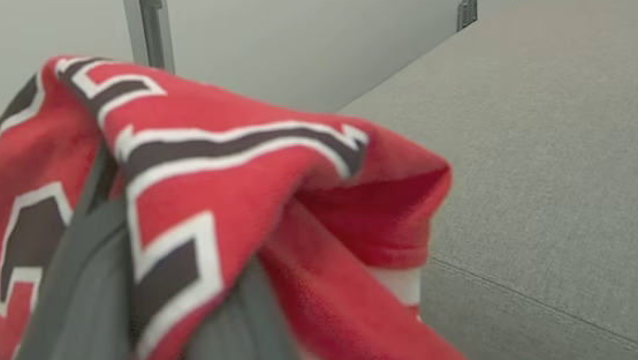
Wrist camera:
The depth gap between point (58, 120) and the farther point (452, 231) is 40.8 centimeters.
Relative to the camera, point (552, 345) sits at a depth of 45.0 centimeters.
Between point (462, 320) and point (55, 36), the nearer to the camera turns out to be point (462, 320).
